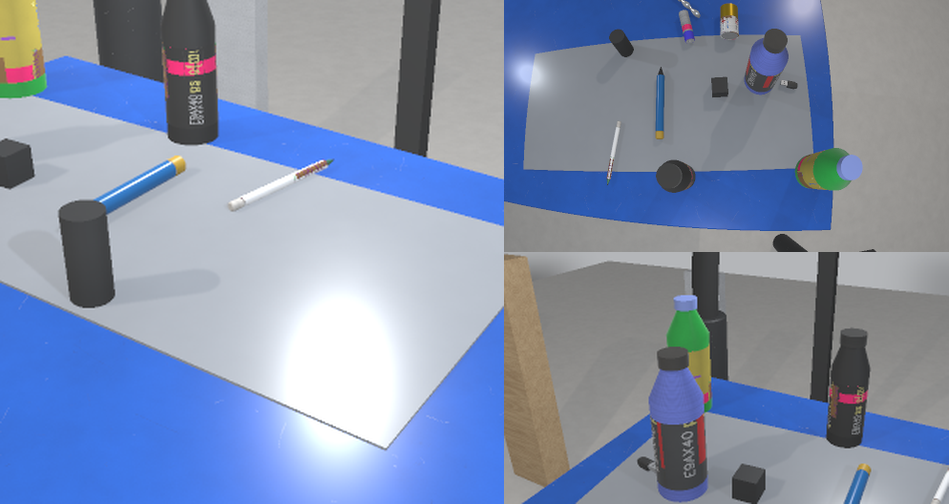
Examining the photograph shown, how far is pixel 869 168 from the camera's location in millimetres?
1406

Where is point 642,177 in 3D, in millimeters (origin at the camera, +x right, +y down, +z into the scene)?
(-140, 88, 466)

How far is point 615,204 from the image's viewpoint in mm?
455

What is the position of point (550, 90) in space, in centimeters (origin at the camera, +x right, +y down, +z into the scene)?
(-34.3, -7.3, 48.7)

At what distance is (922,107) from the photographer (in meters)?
1.483

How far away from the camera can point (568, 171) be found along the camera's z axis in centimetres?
46.2

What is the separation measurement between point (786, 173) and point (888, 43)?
1.525m

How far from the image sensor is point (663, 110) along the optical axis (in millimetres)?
475

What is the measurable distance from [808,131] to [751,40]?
0.194 metres

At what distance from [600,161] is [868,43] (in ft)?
5.310

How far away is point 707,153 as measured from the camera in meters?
0.475

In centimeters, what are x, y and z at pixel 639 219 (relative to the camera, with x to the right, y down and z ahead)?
(-14.6, 16.0, 45.2)

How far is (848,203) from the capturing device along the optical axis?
137.0cm

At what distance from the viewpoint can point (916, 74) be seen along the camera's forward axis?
1.520 metres

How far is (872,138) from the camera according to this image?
1.435 meters
